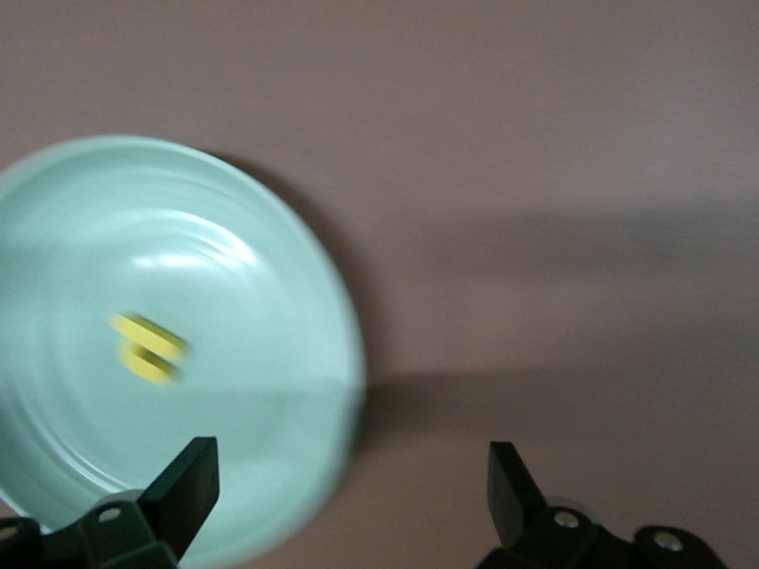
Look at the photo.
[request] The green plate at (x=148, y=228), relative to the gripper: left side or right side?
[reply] left
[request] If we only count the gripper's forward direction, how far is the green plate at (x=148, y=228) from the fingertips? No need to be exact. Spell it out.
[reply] sixty-one millimetres
